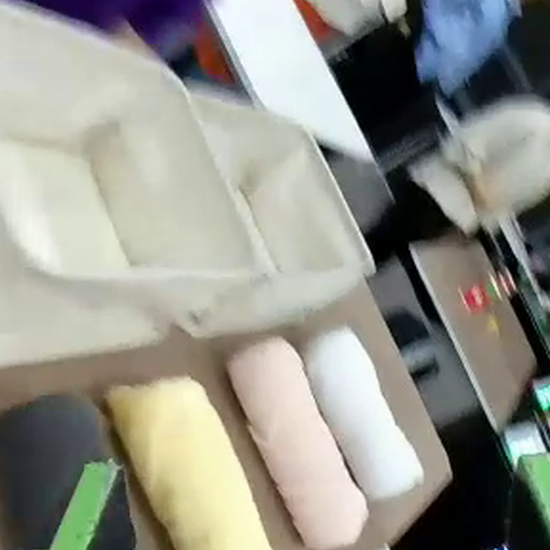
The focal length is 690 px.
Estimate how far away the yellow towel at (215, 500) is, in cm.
54.4
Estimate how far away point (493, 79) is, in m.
4.011
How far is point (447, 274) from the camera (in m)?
2.145
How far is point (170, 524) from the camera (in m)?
0.512
